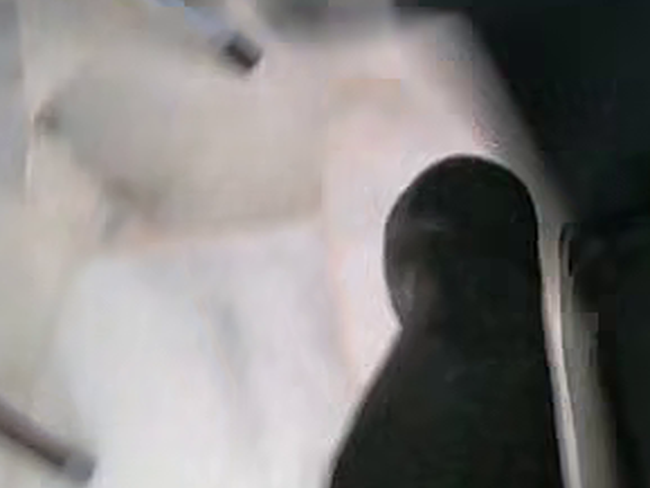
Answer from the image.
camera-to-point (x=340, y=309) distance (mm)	829
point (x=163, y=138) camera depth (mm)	922
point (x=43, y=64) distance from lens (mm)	985
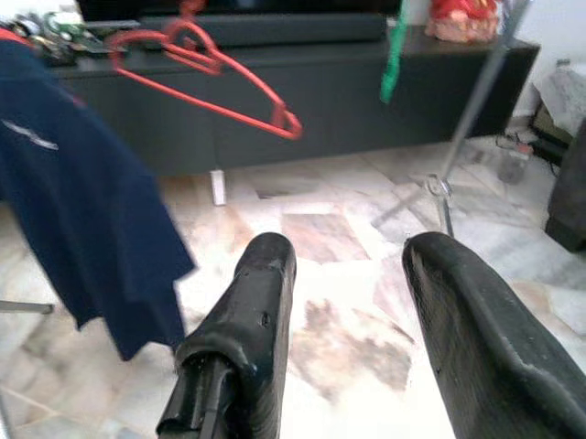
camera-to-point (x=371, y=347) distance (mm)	953
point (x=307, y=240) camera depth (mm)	1260
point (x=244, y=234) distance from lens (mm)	1274
